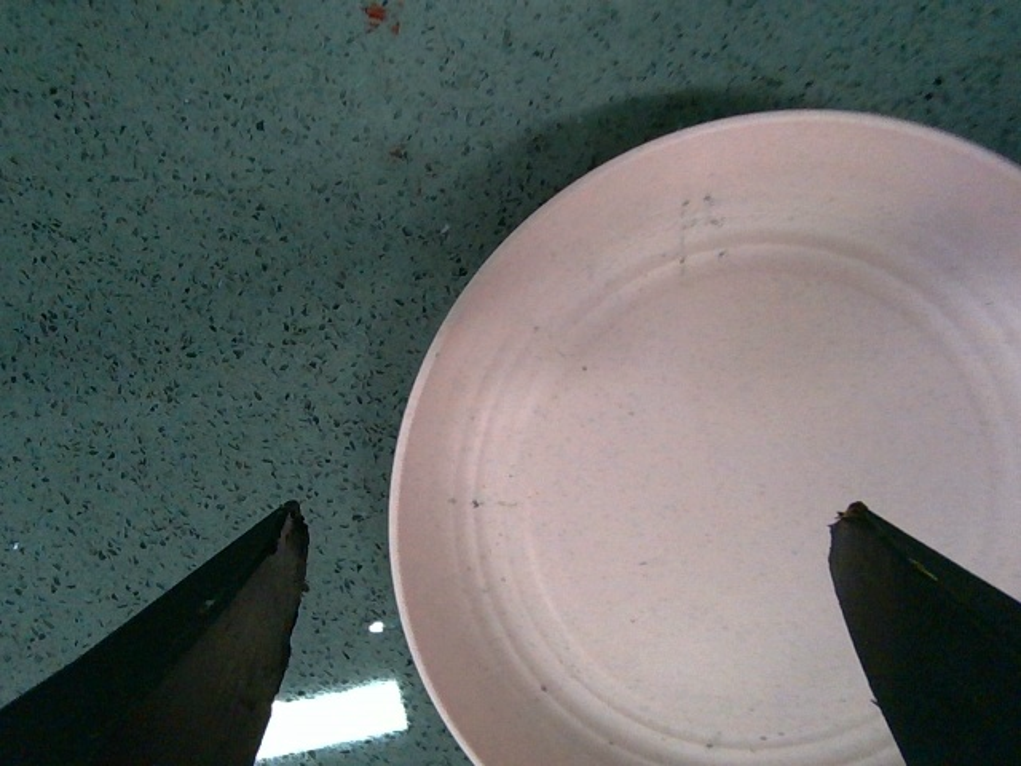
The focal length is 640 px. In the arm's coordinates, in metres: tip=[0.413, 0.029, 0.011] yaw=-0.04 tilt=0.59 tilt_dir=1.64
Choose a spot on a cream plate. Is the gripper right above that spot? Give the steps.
Cream plate: pixel (753, 331)
Where the gripper would land: (556, 482)
Error right in the picture ≈ 0.060 m
Error up in the picture ≈ 0.048 m
Picture right, in the arm's axes = (cos(yaw), sin(yaw)) = (cos(-0.04), sin(-0.04)) = (0.999, -0.040)
Picture up, in the arm's axes = (-sin(yaw), cos(yaw)) = (0.040, 0.999)
Move = error right × picture right + error up × picture up = 0.060 × (0.999, -0.040) + 0.048 × (0.040, 0.999) = (0.062, 0.046) m
Goal = tip + move = (0.413, 0.029) + (0.062, 0.046) = (0.475, 0.075) m
Length of the move = √(0.062² + 0.046²) = 0.077 m
Lined up (within 0.02 m)? 0.077 ≥ 0.02, so no
